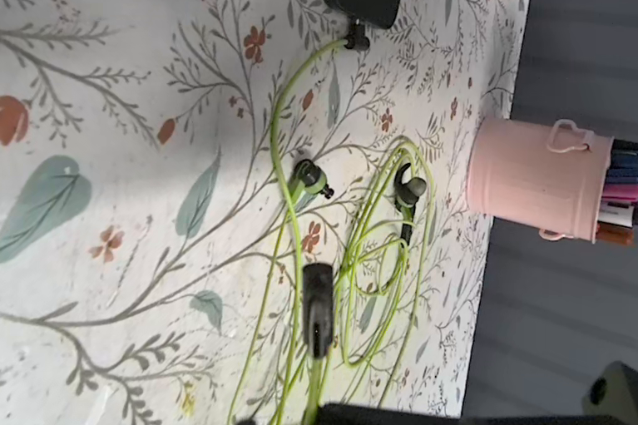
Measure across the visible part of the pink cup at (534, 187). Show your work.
Physical size ≈ 8.5 cm
Edge pixels: (527, 225), (546, 127)
Size in the image = √((546 − 527)² + (225 − 127)²) = 100 px
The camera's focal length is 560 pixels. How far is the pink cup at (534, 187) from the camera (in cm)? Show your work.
Depth = focal length × physical size ÷ size in the image = 560 × 8.5 ÷ 100 = 47.6 cm
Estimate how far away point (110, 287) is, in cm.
17.5
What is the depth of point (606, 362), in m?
0.65
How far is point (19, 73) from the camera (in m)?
0.14
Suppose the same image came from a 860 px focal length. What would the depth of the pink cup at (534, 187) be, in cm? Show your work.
Depth = focal length × physical size ÷ size in the image = 860 × 8.5 ÷ 100 = 73.1 cm
